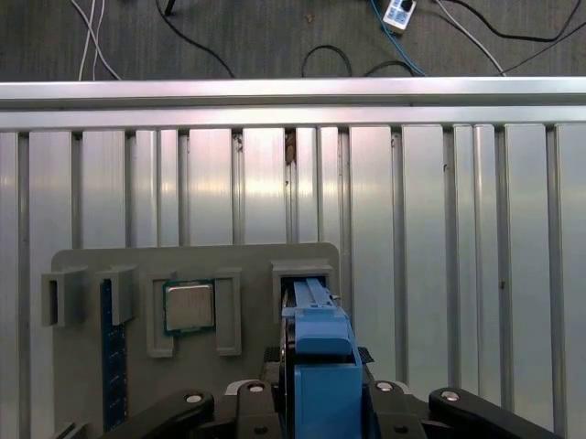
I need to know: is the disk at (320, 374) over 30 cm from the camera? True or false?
False.
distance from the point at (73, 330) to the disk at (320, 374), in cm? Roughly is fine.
Approximately 22 cm.
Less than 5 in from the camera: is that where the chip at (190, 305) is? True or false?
False.
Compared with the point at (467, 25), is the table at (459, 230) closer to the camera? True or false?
True.
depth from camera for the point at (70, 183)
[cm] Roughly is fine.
Approximately 27 cm.
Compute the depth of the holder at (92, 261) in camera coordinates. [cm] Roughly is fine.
Approximately 26 cm.
